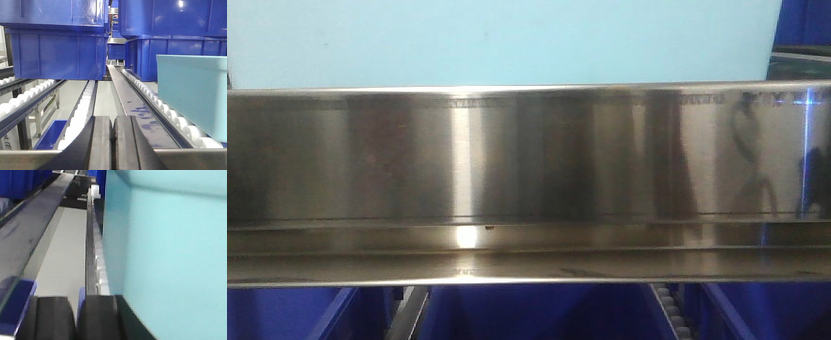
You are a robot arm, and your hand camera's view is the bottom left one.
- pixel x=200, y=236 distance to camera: 7.7 in
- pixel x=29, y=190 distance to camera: 25.1 in
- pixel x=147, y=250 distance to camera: 8.2 in
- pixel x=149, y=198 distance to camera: 7.7 in
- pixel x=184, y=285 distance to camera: 8.2 in
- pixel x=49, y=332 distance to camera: 3.7 in
